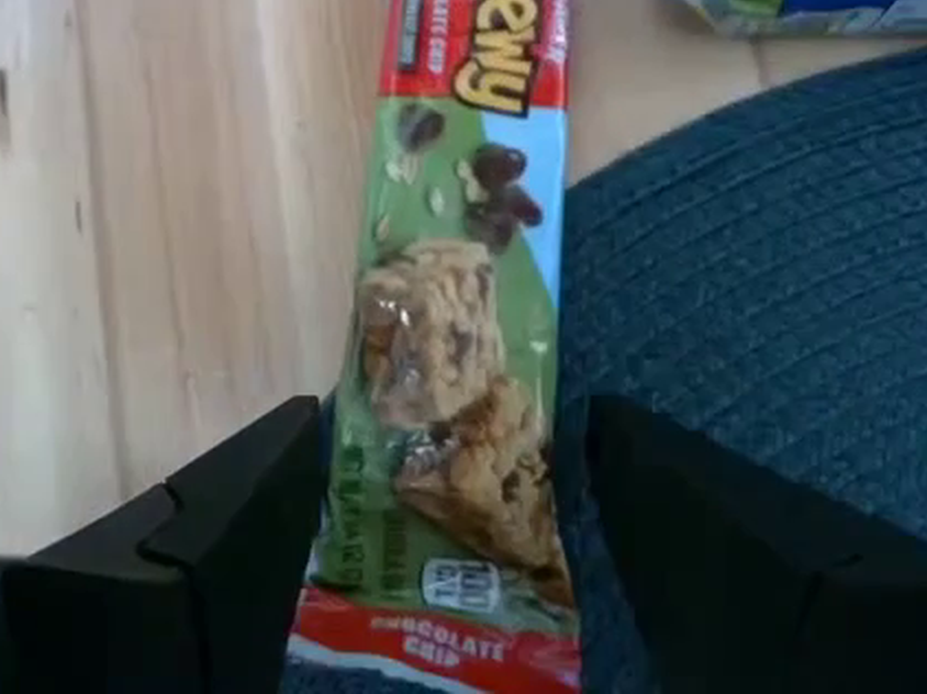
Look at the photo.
[INFO] gripper-frame in-plane fingertip move to the chewy bar at (440,596): 4 mm to the left, 14 mm down
